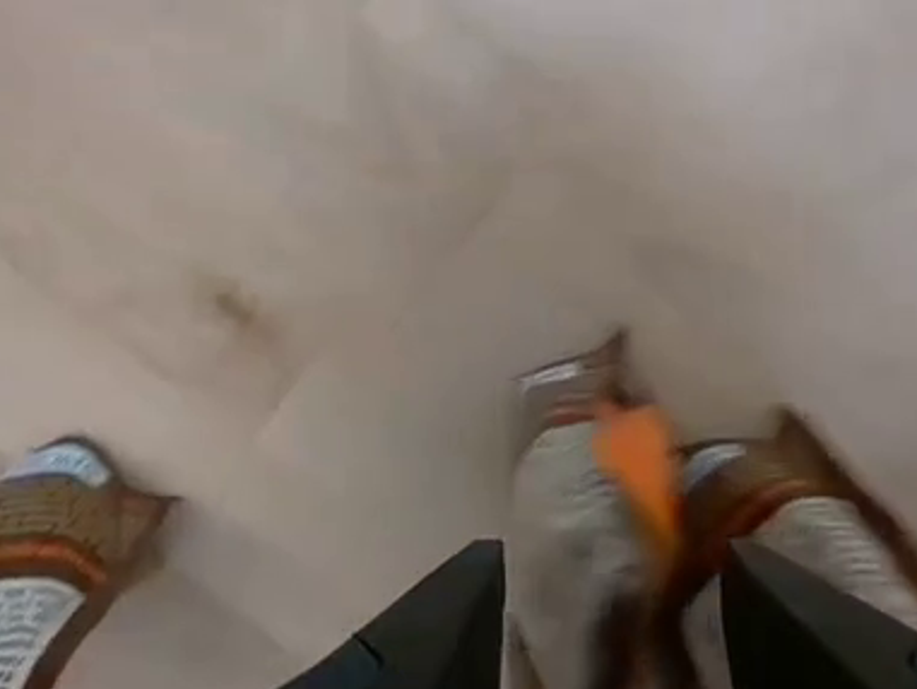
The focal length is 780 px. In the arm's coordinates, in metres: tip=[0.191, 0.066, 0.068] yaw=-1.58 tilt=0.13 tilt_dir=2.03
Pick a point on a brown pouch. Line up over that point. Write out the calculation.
Brown pouch: at (593, 538)
Spot straight below the gripper: (616, 521)
Offset right in the picture ≈ -0.003 m
Offset up in the picture ≈ -0.002 m
Picture right, in the arm's axes = (cos(yaw), sin(yaw)) = (cos(-1.58), sin(-1.58)) = (-0.009, -1.000)
Picture up, in the arm's axes = (-sin(yaw), cos(yaw)) = (1.000, -0.009)
Move = offset right × picture right + offset up × picture up = -0.003 × (-0.009, -1.000) + (-0.002) × (1.000, -0.009) = (-0.002, 0.003) m
New position = tip + move = (0.191, 0.066) + (-0.002, 0.003) = (0.189, 0.069) m
Distance to move = √((-0.002)² + 0.003²) = 0.004 m
Lined up before moving (within 0.02 m)? 0.004 < 0.02, so yes
